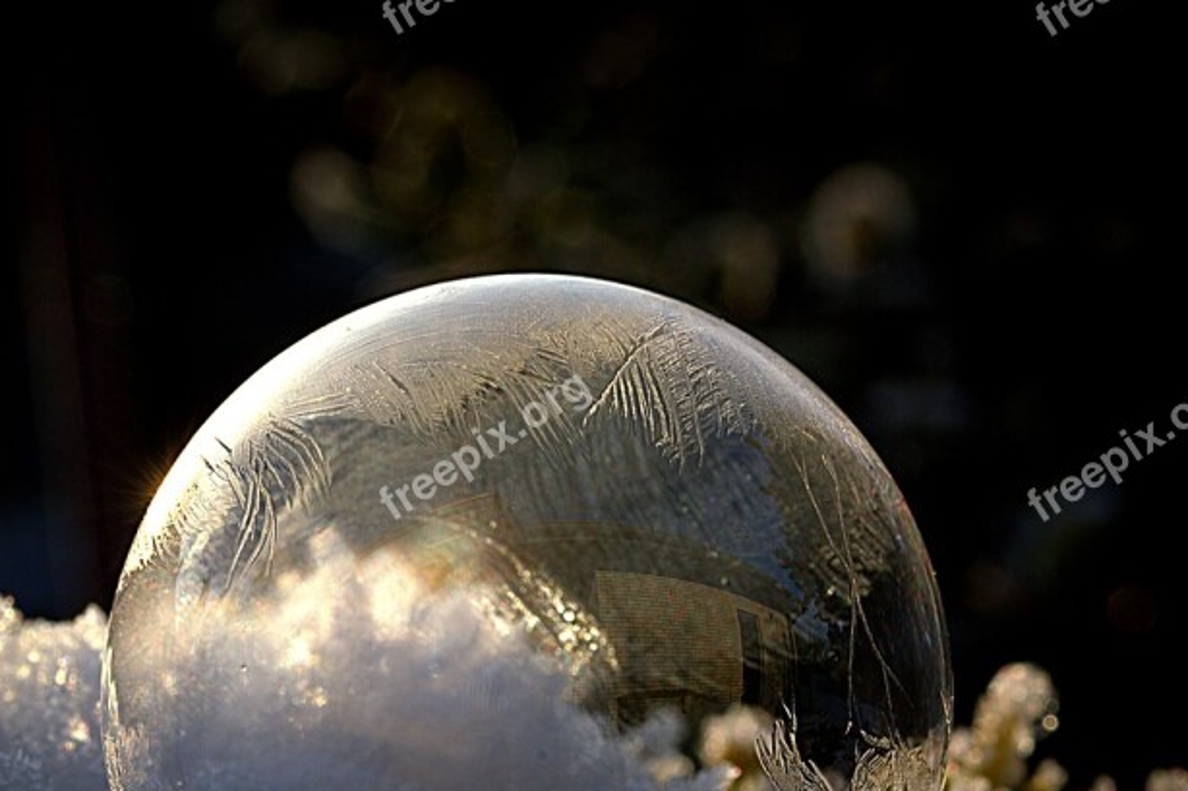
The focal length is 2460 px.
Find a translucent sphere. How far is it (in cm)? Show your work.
Position in the image: (505, 635)
Edge pixels: (111, 780), (894, 490)
Size in the image = √((894 − 111)² + (780 − 490)²) = 835 px
Physical size ≈ 6.9 cm
Distance = focal length × physical size ÷ size in the image = 2460 × 6.9 ÷ 835 = 20.3 cm
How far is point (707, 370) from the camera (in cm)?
21.2
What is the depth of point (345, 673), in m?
0.201
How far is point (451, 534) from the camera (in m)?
0.201
